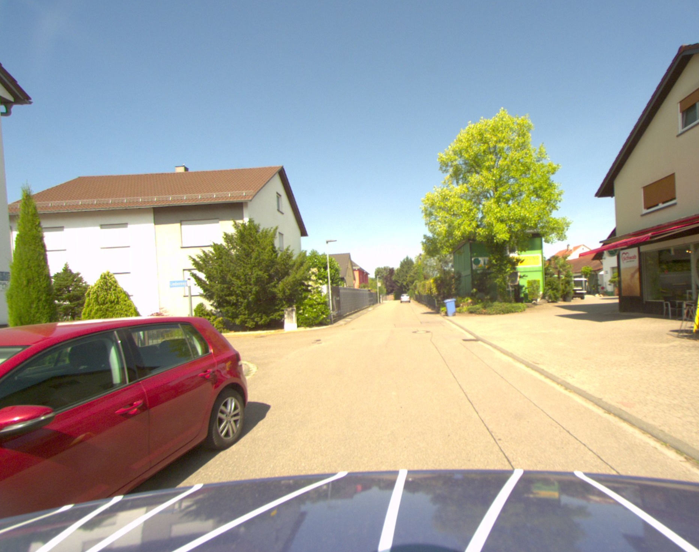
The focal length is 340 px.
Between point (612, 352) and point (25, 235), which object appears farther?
point (612, 352)

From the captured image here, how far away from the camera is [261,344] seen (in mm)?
14301

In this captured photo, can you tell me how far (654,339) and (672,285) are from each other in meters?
6.99

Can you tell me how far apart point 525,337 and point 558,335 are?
1.24m

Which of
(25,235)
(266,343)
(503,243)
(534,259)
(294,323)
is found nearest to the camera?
(25,235)

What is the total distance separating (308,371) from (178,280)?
15457mm

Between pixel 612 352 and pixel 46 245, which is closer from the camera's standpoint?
pixel 612 352

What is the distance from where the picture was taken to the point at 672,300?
12.5 m

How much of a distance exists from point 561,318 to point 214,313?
62.7 ft

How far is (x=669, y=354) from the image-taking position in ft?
22.5

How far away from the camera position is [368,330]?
53.9 ft

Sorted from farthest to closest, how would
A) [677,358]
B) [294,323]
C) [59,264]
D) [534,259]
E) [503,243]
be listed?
[534,259] > [59,264] > [503,243] > [294,323] > [677,358]

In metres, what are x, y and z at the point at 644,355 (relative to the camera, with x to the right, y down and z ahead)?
(7.06, 1.89, 7.04)

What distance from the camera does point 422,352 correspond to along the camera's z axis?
9763mm

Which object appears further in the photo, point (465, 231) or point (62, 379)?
point (465, 231)

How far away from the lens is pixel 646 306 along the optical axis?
43.4ft

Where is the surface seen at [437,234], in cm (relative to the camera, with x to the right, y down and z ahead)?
(585, -271, 2189)

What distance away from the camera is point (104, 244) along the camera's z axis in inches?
859

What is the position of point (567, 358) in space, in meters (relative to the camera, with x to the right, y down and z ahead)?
(5.35, 2.01, 7.48)

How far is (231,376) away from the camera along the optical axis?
13.5 feet

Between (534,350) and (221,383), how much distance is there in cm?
838

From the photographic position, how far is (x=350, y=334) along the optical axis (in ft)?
50.2

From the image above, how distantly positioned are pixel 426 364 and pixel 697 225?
10.9m
